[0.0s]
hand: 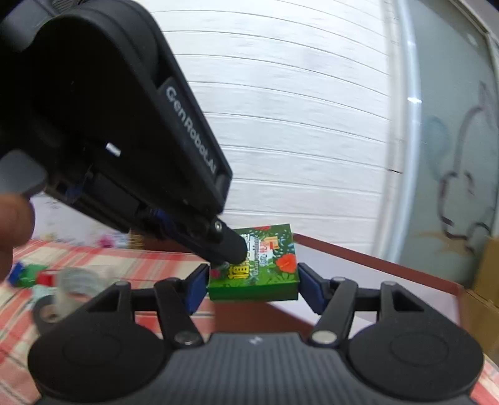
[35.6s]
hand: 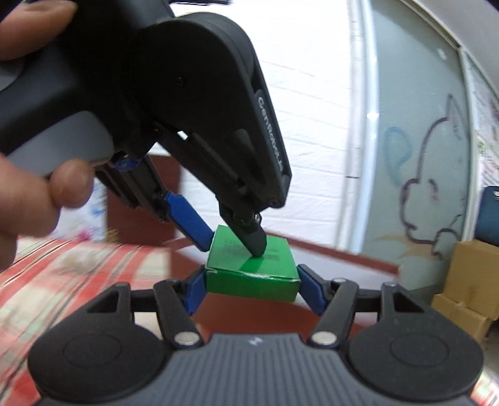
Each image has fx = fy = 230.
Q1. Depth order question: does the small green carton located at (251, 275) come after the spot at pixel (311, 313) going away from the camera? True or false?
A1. False.

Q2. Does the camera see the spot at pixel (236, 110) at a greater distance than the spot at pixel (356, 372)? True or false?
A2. True.

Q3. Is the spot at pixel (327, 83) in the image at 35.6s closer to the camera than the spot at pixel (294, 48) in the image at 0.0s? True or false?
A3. False.

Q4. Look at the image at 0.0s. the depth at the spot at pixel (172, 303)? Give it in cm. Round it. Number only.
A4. 7

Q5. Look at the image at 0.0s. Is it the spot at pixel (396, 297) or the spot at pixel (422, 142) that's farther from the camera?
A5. spot at pixel (422, 142)

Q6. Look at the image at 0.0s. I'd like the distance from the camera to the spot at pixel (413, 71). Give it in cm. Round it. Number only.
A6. 51

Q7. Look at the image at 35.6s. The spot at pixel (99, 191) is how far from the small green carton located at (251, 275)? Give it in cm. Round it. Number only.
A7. 56

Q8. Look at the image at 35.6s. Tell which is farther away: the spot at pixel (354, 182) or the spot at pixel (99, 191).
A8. spot at pixel (354, 182)

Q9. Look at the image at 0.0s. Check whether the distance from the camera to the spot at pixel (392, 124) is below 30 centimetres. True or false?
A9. False.

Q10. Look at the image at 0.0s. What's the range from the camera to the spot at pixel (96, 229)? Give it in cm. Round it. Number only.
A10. 50

